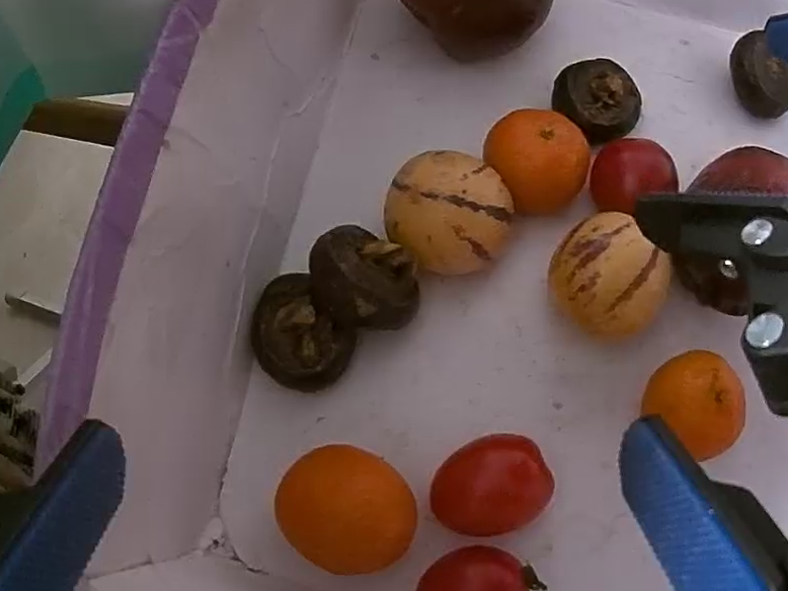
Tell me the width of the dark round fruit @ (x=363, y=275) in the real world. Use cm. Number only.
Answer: 3.7
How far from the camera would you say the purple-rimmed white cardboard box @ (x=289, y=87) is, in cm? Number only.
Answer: 23.5
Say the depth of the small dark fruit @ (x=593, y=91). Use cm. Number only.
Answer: 25.0
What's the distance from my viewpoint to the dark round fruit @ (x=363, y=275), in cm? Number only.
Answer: 21.5
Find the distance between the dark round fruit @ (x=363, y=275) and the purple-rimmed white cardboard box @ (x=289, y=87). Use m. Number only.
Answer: 0.080
